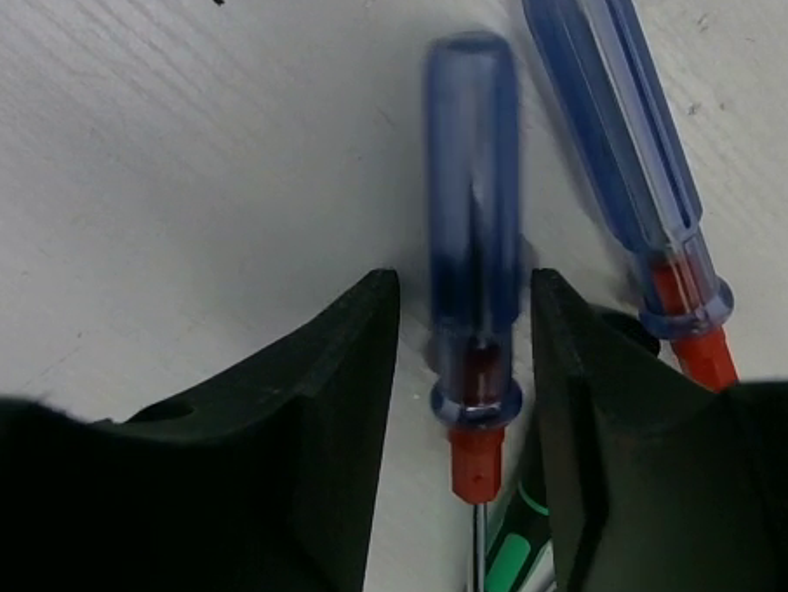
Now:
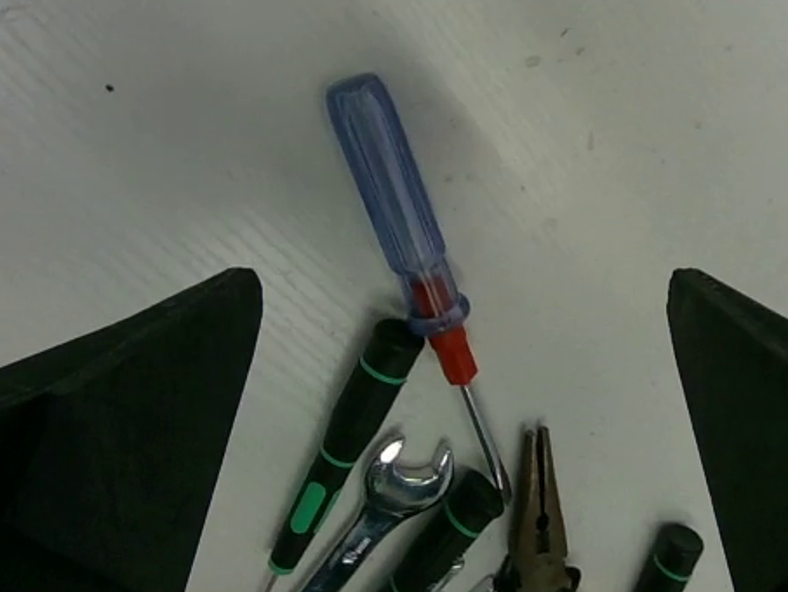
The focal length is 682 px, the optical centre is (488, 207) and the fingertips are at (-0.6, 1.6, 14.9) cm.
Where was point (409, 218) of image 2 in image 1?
[649, 164]
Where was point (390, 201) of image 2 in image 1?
[624, 140]
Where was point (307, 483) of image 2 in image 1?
[503, 533]
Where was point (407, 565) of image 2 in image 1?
out of view
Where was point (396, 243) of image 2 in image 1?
[632, 202]
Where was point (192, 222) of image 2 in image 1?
[329, 197]
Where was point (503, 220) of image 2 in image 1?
[772, 167]
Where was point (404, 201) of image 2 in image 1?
[645, 139]
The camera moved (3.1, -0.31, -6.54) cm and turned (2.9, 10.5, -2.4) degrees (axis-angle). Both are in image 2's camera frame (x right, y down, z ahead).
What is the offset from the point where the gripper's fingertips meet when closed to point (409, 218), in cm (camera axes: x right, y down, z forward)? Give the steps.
In image 1: (649, 164)
Lens distortion: small
With the camera's turn undone = (649, 164) rotated by (-2.9, -10.5, 2.4) degrees = (522, 203)
Parallax in x = 522 - 409 = 113 px
Pixels from centre = 522 - 488 = 34 px
Depth = (focal length * move right - pixels from centre * move ahead) / parallax = (682 * 3.1 - 34 * (-6.54)) / 113 = (2114.2 - (-222.36)) / 113 = 2336.56 / 113 = 20.7 cm
Right of the camera = (x - centre x) * depth / focal length = (409 - 488) * 20.7 / 682 = -2.4 cm
Down from the camera = (y - centre y) * depth / focal length = (218 - 207) * 20.7 / 682 = 0.3 cm
From the fingertips = (right, down, depth) - fingertips = (-2.4, 0.3, 20.7) - (-0.6, 1.6, 14.9) = (-1.8, -1.3, 5.8) cm
Would the fingertips close on that exact spot? no
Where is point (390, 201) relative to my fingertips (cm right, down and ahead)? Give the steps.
In image 1: (624, 140)
Lens distortion: small
With the camera's turn undone = (624, 140) rotated by (-2.9, -10.5, 2.4) degrees = (499, 179)
Parallax in x = 499 - 390 = 109 px
Pixels from centre = 499 - 488 = 11 px
Depth = (focal length * move right - pixels from centre * move ahead) / parallax = (682 * 3.1 - 11 * (-6.54)) / 109 = (2114.2 - (-71.94)) / 109 = 2186.14 / 109 = 20.1 cm
Right of the camera = (x - centre x) * depth / focal length = (390 - 488) * 20.1 / 682 = -2.9 cm
Down from the camera = (y - centre y) * depth / focal length = (201 - 207) * 20.1 / 682 = -0.2 cm
From the fingertips = (right, down, depth) - fingertips = (-2.9, -0.2, 20.1) - (-0.6, 1.6, 14.9) = (-2.3, -1.8, 5.2) cm
Would the fingertips close on that exact spot? no
